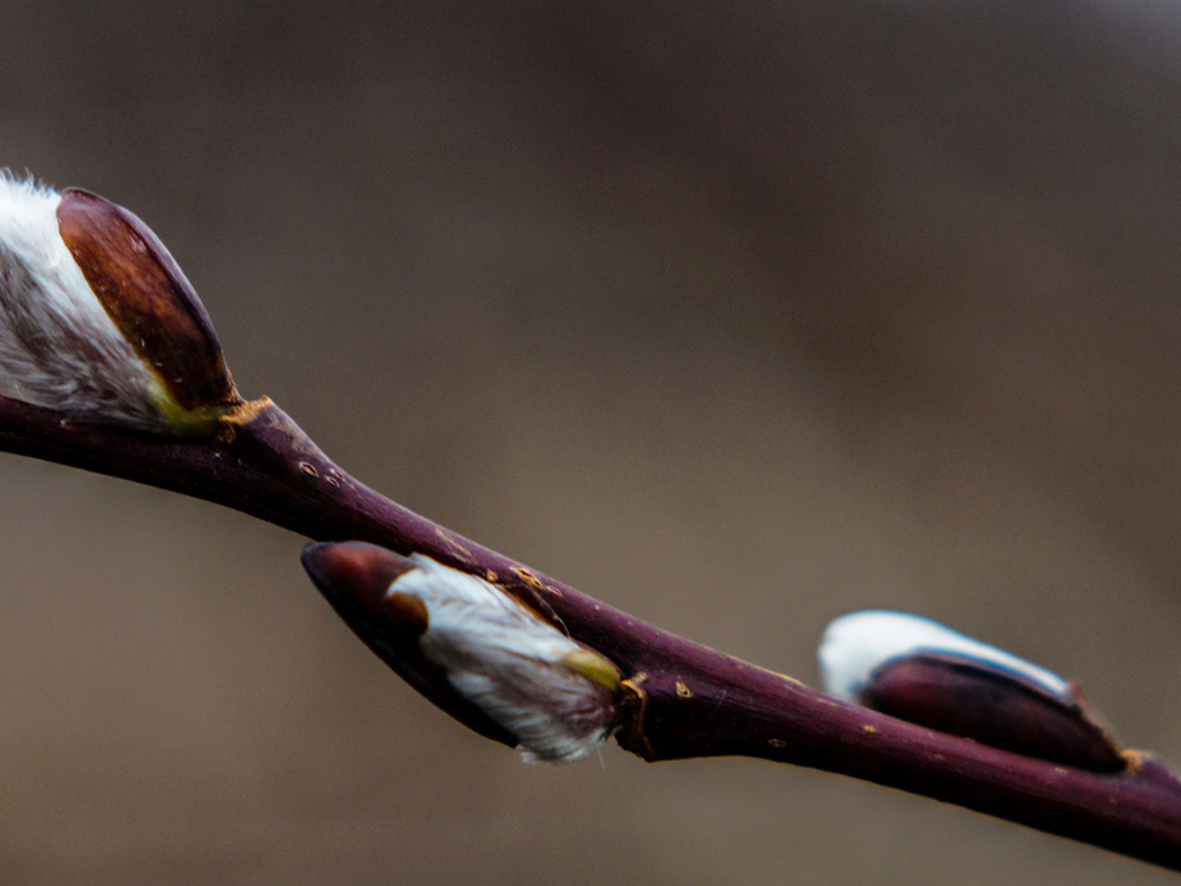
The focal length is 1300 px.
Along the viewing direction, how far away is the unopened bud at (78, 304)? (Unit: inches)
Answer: About 1.9 in.
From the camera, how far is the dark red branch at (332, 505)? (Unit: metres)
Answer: About 0.050 m.
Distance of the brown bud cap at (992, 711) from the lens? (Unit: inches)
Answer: About 2.2 in.
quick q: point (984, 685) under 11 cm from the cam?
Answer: Yes.
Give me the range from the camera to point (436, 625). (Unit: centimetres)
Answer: About 4.4 cm.
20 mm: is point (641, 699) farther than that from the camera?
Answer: Yes.
